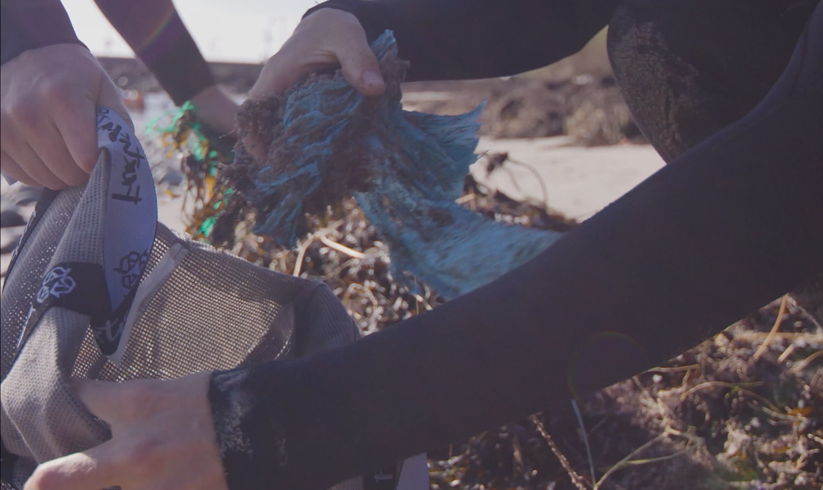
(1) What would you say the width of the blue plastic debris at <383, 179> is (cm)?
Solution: 15.6
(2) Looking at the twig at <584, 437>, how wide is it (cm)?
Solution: 0.5
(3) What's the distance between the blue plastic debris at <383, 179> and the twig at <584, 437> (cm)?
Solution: 30.9
